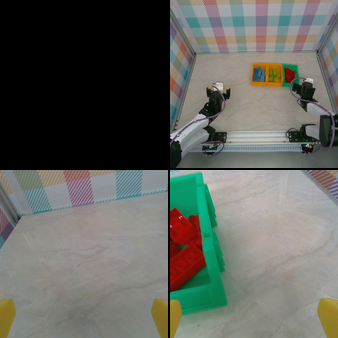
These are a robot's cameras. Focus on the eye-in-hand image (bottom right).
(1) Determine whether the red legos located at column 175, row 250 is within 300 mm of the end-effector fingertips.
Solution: Yes.
